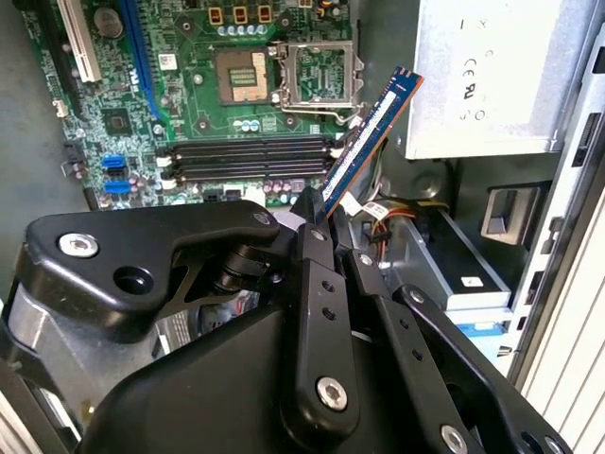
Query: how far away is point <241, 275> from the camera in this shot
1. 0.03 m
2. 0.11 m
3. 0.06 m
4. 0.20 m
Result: 2. 0.11 m
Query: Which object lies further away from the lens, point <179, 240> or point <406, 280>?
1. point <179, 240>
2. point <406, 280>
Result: 2. point <406, 280>
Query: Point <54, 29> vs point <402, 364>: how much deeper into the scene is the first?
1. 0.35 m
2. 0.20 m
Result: 2. 0.20 m
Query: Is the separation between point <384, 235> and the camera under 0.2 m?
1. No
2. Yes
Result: 1. No
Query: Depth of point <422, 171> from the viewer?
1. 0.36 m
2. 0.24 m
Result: 1. 0.36 m
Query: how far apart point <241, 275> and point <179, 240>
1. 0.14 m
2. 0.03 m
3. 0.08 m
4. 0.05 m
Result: 2. 0.03 m
